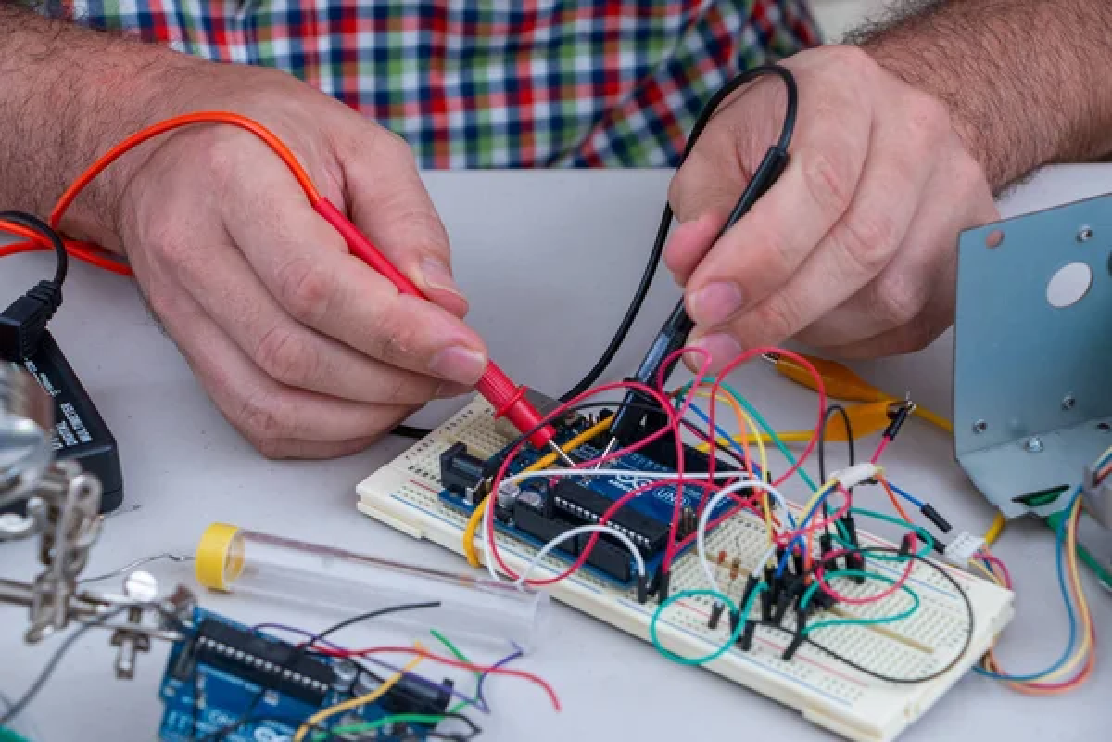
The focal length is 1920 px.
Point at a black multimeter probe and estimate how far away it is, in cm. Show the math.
Position in the image: (681, 318)
Edges: (606, 451), (781, 69)
Size in pixels = sqrt((781 - 606)^2 + (451 - 69)^2) = 420 px
True size: about 11.3 cm
Depth = focal length * true size / size in pixels = 1920 * 11.3 / 420 = 51.7 cm
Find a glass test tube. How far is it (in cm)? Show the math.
Position in the image: (367, 587)
Edges: (197, 550), (542, 620)
Size in pixels = sqrt((542 - 197)^2 + (620 - 550)^2) = 352 px
True size: about 8.8 cm
Depth = focal length * true size / size in pixels = 1920 * 8.8 / 352 = 48.0 cm
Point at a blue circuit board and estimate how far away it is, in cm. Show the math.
Position in the image: (610, 490)
Edges: (440, 494), (729, 505)
Size in pixels = sqrt((729 - 440)^2 + (505 - 494)^2) = 289 px
True size: about 7.5 cm
Depth = focal length * true size / size in pixels = 1920 * 7.5 / 289 = 49.8 cm
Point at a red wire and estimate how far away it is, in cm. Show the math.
Position in the image: (180, 125)
Edges: (58, 199), (282, 141)
Size in pixels = sqrt((282 - 58)^2 + (199 - 141)^2) = 231 px
True size: about 6.5 cm
Depth = focal length * true size / size in pixels = 1920 * 6.5 / 231 = 54.0 cm
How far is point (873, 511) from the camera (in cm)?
51.2
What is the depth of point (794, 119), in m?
0.525
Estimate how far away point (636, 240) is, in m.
0.634
